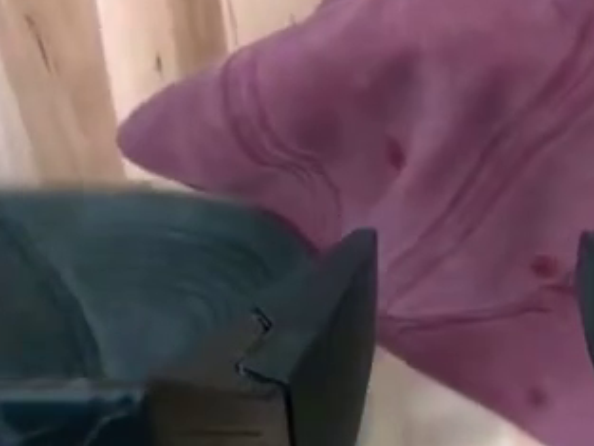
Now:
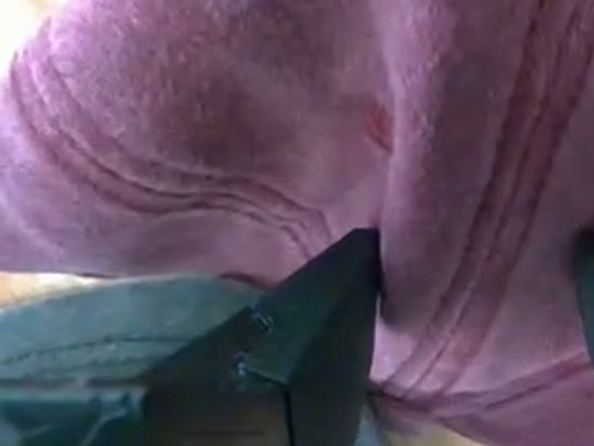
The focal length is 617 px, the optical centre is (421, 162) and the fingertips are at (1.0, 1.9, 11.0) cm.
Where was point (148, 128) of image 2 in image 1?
[288, 126]
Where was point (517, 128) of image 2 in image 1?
[472, 194]
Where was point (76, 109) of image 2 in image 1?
[259, 107]
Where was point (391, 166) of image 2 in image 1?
[396, 183]
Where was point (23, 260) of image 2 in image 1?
[169, 169]
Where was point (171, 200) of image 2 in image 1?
[275, 161]
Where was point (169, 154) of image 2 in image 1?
[291, 140]
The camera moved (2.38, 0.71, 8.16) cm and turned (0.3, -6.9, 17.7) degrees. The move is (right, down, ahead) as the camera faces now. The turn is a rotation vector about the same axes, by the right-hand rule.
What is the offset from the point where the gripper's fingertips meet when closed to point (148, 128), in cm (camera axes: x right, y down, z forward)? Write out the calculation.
Match in image 1: (288, 126)
Lens distortion: small
Corrected for the turn = (288, 126) rotated by (-0.3, 6.9, -17.7) degrees = (359, 160)
Parallax in x = 359 − 148 = 211 px
Pixels from centre = 359 − 421 = -62 px
Depth = (focal length × move right − pixels from centre × move ahead) / parallax = (617 × 2.38 − (-62) × 8.16) / 211 = (1468.46 − (-505.92)) / 211 = 1974.38 / 211 = 9.4 cm
Right of the camera = (x − centre x) × depth / focal length = (148 − 421) × 9.4 / 617 = -4.2 cm
Down from the camera = (y − centre y) × depth / focal length = (128 − 162) × 9.4 / 617 = -0.5 cm
Offset = (right, down, depth) − fingertips = (-4.2, -0.5, 9.4) − (1.0, 1.9, 11.0) = (-5.2, -2.4, -1.6) cm
If I closed now, would that point be between the fingertips? no
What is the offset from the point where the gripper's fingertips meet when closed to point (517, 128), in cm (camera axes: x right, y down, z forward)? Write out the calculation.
Match in image 1: (472, 194)
Lens distortion: small
Corrected for the turn = (472, 194) rotated by (-0.3, 6.9, -17.7) degrees = (555, 169)
Parallax in y = 169 − 128 = 41 px
Pixels from centre = 169 − 162 = 7 px
Depth = (focal length × move down − pixels from centre × move ahead) / parallax = (617 × 0.71 − 7 × 8.16) / 41 = (438.07 − 57.12) / 41 = 380.95 / 41 = 9.3 cm
Right of the camera = (x − centre x) × depth / focal length = (517 − 421) × 9.3 / 617 = 1.4 cm
Down from the camera = (y − centre y) × depth / focal length = (128 − 162) × 9.3 / 617 = -0.5 cm
Offset = (right, down, depth) − fingertips = (1.4, -0.5, 9.3) − (1.0, 1.9, 11.0) = (0.4, -2.4, -1.7) cm
If I closed now, would that point be between the fingertips? no
